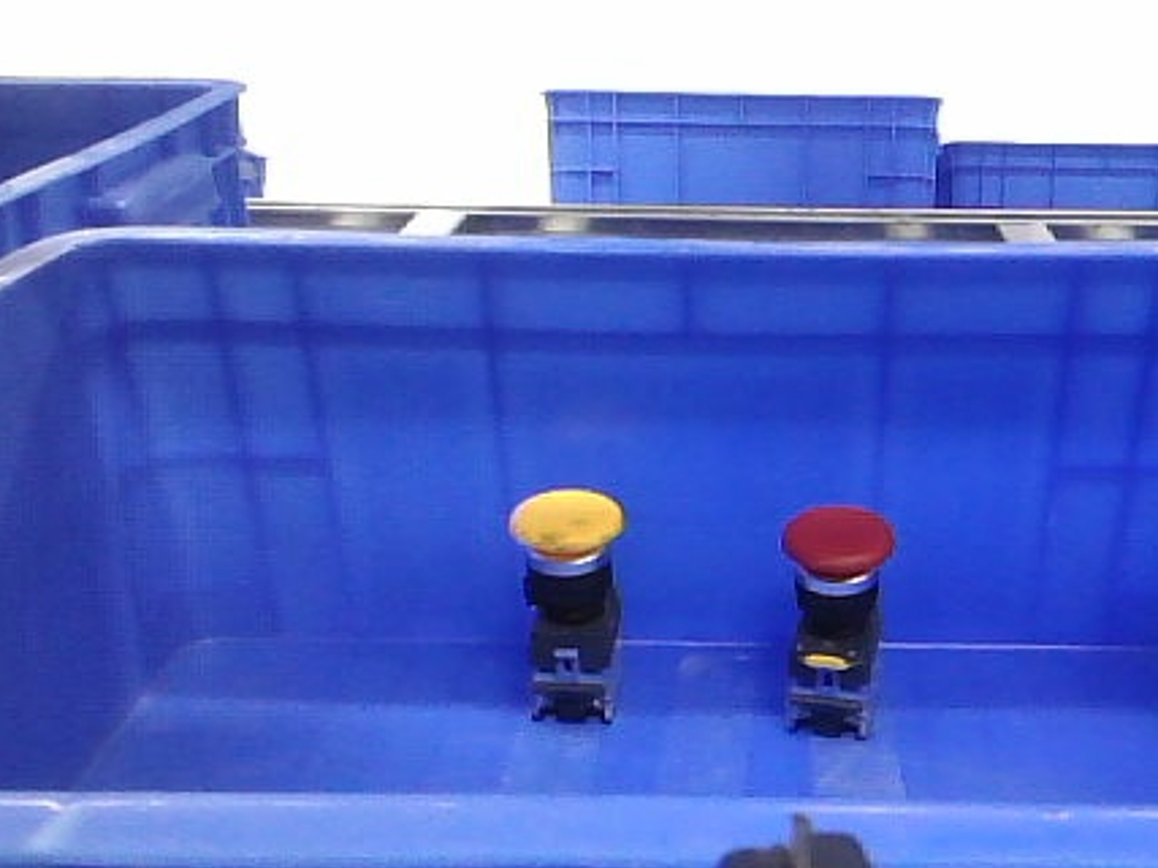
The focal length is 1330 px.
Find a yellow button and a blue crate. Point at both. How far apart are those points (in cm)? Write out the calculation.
Yellow button: at (562, 522), depth ≈ 45.1 cm
Blue crate: at (790, 150), depth ≈ 142.0 cm
Offset in the image plane ≈ 44.5 cm
Depth offset = 142.0 - 45.1 = 96.9 cm
Total distance = √(offset in the image plane² + depth offset²) = √(44.5² + 96.9²) = 106.6 cm
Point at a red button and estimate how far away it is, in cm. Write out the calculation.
Pixel: (825, 541)
Edges: (785, 542), (893, 542)
Size in the image = 893 - 785 = 108 px
Physical size ≈ 3.6 cm
Distance from the camera = focal length × physical size / size in the image = 1330 × 3.6 / 108 = 44.3 cm
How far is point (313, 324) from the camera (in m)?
0.463
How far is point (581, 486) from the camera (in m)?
0.492
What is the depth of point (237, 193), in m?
0.722
